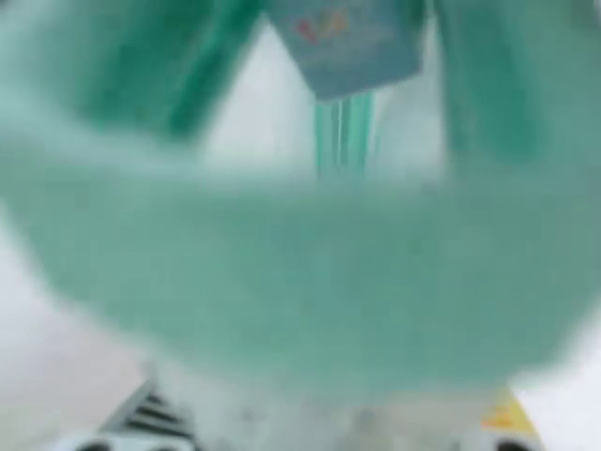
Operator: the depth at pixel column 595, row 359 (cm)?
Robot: ~22.5 cm.
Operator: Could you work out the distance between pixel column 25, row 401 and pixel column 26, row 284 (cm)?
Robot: ~7.7 cm.
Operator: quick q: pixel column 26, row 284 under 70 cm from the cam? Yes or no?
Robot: Yes.
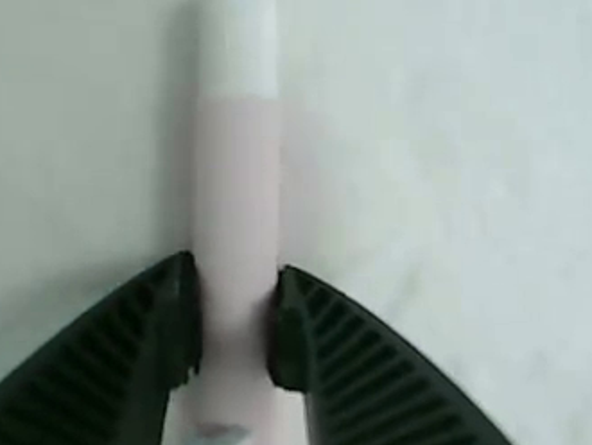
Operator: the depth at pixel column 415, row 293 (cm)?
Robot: ~14.1 cm.
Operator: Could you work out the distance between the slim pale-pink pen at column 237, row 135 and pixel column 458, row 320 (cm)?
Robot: ~5.2 cm.
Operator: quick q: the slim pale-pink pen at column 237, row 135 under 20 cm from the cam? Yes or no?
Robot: Yes.
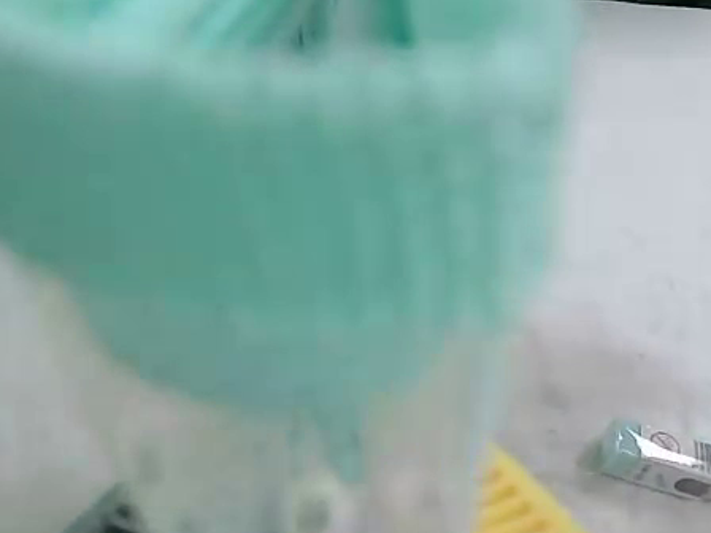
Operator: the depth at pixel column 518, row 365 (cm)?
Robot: ~27.9 cm.
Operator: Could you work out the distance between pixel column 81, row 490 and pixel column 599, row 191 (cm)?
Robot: ~26.0 cm.
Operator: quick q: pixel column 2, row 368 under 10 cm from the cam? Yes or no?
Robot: No.
